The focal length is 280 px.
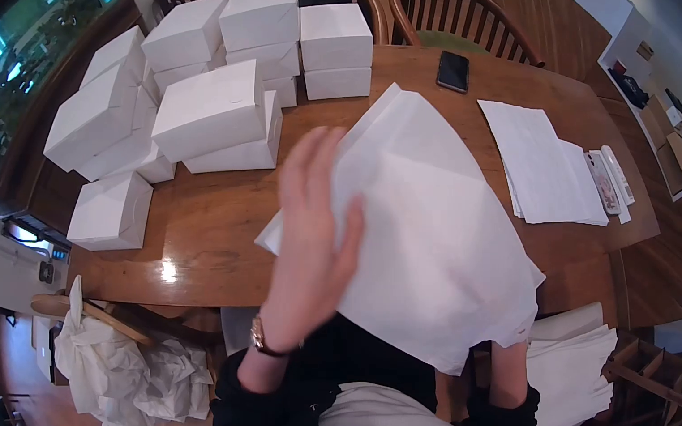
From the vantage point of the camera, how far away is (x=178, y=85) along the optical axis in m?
0.360

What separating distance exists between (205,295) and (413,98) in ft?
1.277

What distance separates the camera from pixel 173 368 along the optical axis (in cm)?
42.6

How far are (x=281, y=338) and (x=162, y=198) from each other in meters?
0.392

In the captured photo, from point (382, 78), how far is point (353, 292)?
0.495 m

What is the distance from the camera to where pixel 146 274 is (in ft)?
1.223

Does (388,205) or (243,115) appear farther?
(243,115)

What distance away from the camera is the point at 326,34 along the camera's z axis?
406 mm

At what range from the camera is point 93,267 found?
1.234 ft

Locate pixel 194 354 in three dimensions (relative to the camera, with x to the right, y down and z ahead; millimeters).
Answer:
(-374, 358, 565)

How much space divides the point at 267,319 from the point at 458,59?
723mm

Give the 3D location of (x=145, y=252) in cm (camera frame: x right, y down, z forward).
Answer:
(-34.1, 6.6, 39.1)

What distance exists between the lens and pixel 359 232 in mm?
216

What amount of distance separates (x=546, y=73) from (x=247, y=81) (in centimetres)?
98.9

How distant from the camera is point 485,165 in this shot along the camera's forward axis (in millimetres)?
464

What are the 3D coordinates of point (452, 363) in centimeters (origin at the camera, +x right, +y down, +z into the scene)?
(14.4, 18.9, 29.3)

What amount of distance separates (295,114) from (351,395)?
506mm

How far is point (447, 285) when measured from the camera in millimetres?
264

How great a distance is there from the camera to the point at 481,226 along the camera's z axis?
10.29 inches
